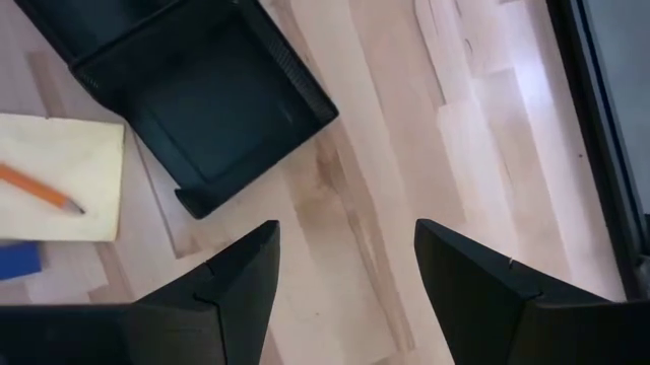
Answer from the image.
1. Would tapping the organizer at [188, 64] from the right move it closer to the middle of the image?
No
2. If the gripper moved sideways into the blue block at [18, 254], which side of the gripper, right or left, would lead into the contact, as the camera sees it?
Left
